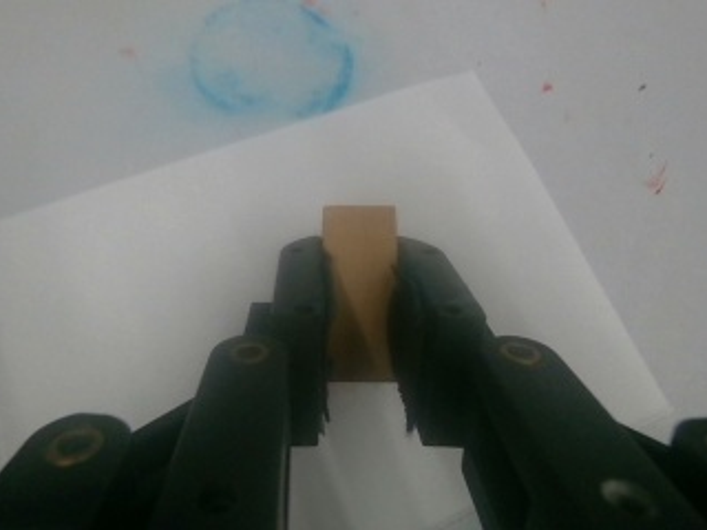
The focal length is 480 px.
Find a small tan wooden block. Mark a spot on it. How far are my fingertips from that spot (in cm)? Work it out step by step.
Where the fingertips would meet: pixel (357, 292), depth ≈ 11.2 cm
Small tan wooden block: pixel (356, 290), depth ≈ 9.7 cm
Ahead = object depth - fingertip depth = 9.7 - 11.2 = -1.5 cm
Right of the fingertips ≈ -0.1 cm
Down from the fingertips ≈ -0.1 cm
Total distance = sqrt(ahead^2 + right^2 + down^2) = sqrt((-1.5)^2 + (-0.1)^2 + (-0.1)^2) = 1.5 cm
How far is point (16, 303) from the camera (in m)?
0.116
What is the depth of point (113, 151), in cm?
13.0
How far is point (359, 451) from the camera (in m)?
0.111
